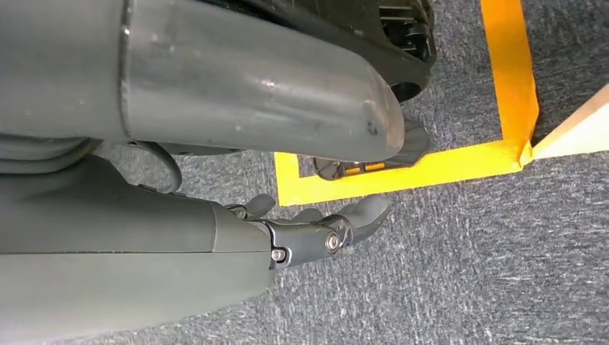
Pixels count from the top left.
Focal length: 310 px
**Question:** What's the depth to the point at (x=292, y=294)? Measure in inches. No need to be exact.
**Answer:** 28

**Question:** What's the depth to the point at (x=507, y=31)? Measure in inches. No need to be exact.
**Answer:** 23

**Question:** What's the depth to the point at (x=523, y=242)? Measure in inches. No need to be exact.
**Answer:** 21

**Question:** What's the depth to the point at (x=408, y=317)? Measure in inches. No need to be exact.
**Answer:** 24

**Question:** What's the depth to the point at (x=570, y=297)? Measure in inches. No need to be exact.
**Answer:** 20

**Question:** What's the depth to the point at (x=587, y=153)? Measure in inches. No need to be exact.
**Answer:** 20

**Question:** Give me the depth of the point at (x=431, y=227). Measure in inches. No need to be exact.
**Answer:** 24

